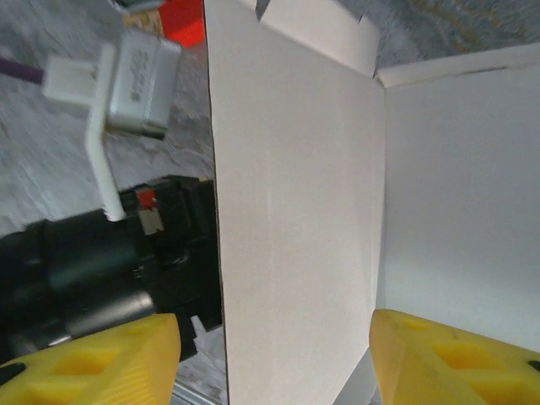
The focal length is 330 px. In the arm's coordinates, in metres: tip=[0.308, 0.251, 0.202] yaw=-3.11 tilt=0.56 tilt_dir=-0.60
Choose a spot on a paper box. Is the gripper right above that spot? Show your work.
Paper box: at (471, 207)
Where the gripper would land: (378, 224)
Offset right in the image ~ 0.060 m
Offset up in the image ~ 0.014 m
Image right, in the arm's axes = (cos(yaw), sin(yaw)) = (cos(-3.11), sin(-3.11)) = (-1.000, -0.032)
Image up, in the arm's axes = (-sin(yaw), cos(yaw)) = (0.032, -1.000)
Move = offset right * image right + offset up * image up = 0.060 * (-1.000, -0.032) + 0.014 * (0.032, -1.000) = (-0.060, -0.016) m
New position = tip + move = (0.308, 0.251) + (-0.060, -0.016) = (0.248, 0.235) m
Distance to move = sqrt((-0.060)**2 + (-0.016)**2) = 0.062 m
Lined up (within 0.02 m)? 0.062 >= 0.02, so no
